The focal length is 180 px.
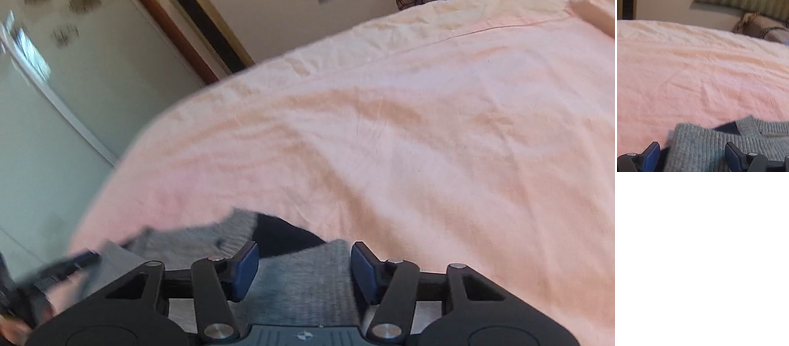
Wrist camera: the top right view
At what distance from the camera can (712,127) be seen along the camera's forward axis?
0.648ft

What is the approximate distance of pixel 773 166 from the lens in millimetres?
91

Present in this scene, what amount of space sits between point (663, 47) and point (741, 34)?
93.8 centimetres

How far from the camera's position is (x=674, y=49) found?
340mm

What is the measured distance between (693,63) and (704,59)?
0.100ft

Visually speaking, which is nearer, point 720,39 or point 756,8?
point 720,39

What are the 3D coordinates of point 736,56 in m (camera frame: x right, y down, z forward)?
(0.068, -0.062, 0.363)

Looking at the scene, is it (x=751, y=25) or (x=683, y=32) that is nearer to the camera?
(x=683, y=32)

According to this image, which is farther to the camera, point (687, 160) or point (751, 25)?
point (751, 25)

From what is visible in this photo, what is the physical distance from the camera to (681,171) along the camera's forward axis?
12.0 centimetres

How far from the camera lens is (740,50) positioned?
16.06 inches

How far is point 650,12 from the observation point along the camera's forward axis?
112.9 cm

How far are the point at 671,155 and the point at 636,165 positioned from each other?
0.144 ft

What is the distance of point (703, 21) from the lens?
123.7 cm

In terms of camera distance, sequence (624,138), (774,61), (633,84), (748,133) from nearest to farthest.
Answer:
(624,138), (748,133), (633,84), (774,61)

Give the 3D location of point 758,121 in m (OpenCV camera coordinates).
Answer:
(0.071, 0.044, 0.214)

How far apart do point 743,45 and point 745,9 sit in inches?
35.76

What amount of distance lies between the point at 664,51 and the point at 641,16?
3.183ft

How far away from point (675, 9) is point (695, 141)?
46.20 inches

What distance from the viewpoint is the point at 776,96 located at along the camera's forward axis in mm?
280

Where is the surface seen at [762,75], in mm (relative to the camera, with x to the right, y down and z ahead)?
(114, -22, 329)

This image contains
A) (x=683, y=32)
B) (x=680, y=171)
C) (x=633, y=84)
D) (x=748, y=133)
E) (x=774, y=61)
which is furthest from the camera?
(x=683, y=32)

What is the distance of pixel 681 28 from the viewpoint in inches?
18.30
